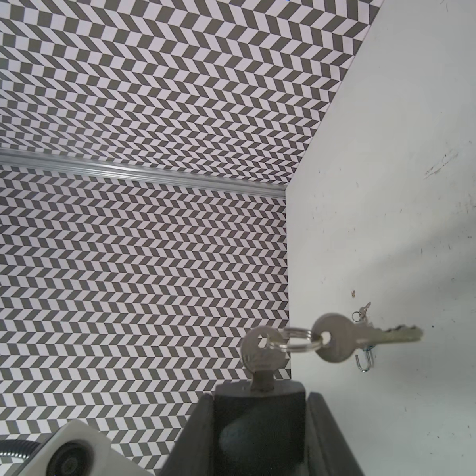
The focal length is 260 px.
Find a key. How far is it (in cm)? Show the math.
Pixel: (262, 361)
Edge pixels: (242, 360), (285, 356)
Apparent span = √((285 − 242)² + (360 − 356)²) = 43 px
Physical span ≈ 1.5 cm
Distance = focal length × physical span / apparent span = 260 × 1.5 / 43 = 9.1 cm
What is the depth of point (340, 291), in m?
0.449
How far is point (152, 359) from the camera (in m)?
0.675
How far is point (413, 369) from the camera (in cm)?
29.0
